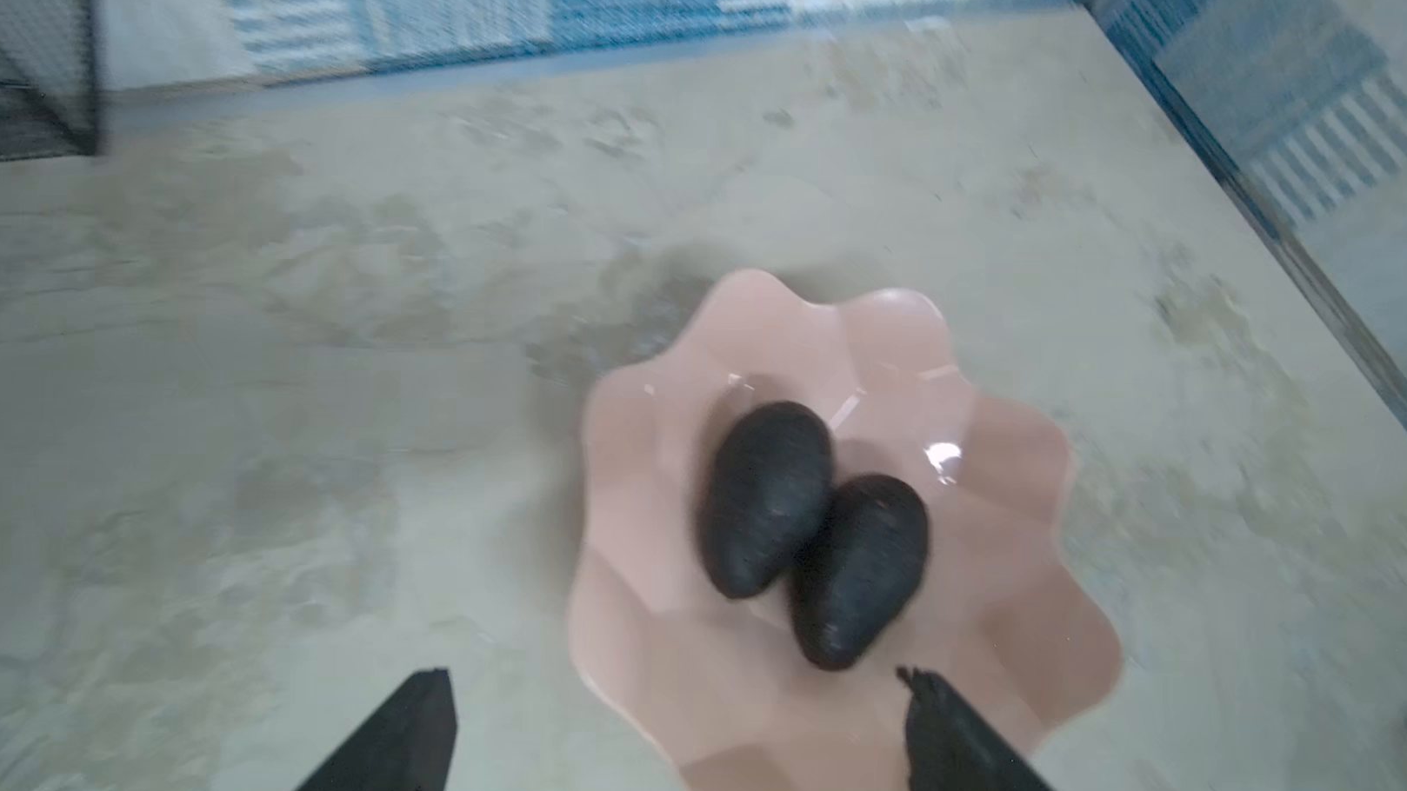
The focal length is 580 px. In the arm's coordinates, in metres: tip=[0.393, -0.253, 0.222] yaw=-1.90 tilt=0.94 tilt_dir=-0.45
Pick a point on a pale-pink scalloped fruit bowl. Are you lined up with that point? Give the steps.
Pale-pink scalloped fruit bowl: pixel (779, 736)
Going straight down, the gripper lands at: (609, 699)
Error right in the image ≈ 0.078 m
Error up in the image ≈ -0.015 m
Image right, in the arm's axes = (cos(yaw), sin(yaw)) = (cos(-1.90), sin(-1.90)) = (-0.323, -0.946)
Image up, in the arm's axes = (-sin(yaw), cos(yaw)) = (0.946, -0.323)
Move = error right × image right + error up × image up = 0.078 × (-0.323, -0.946) + (-0.015) × (0.946, -0.323) = (-0.039, -0.069) m
Target = tip + move = (0.393, -0.253) + (-0.039, -0.069) = (0.354, -0.322) m
Length of the move = √((-0.039)² + (-0.069)²) = 0.079 m
Lined up (within 0.02 m)? 0.079 ≥ 0.02, so no
